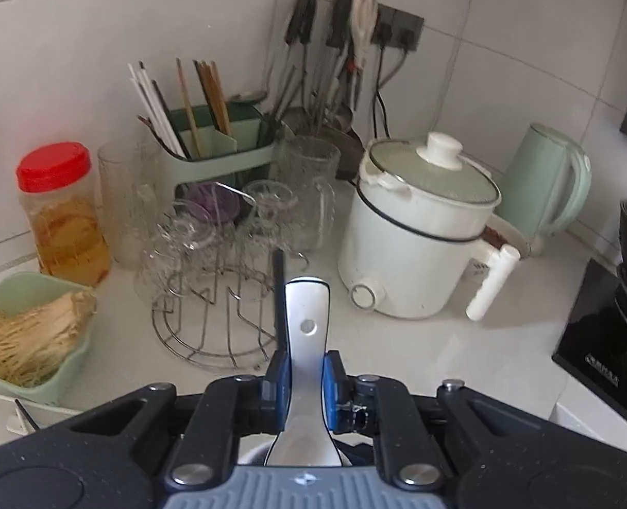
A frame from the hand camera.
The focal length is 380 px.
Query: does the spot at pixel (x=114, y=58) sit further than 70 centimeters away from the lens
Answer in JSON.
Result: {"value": false}
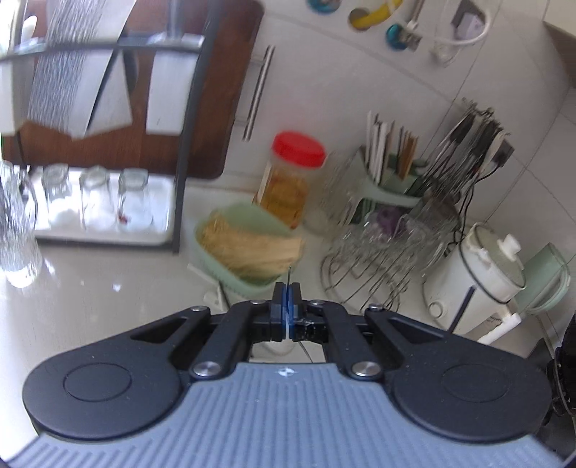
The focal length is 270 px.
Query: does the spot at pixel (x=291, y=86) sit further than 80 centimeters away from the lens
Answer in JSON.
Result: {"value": false}
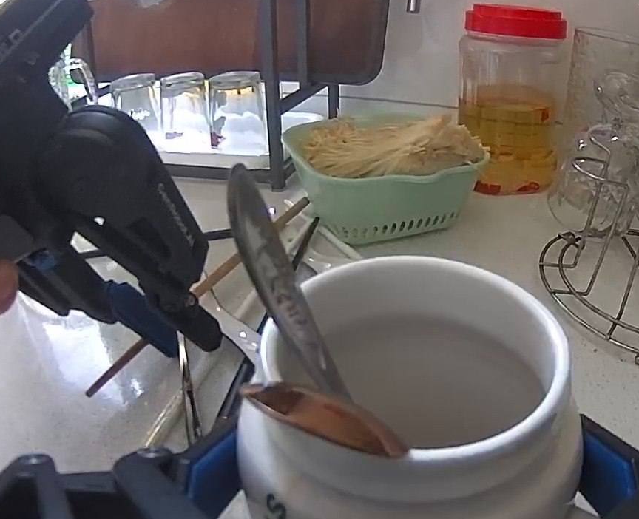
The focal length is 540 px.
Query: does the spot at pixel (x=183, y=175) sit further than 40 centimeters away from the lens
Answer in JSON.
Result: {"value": true}
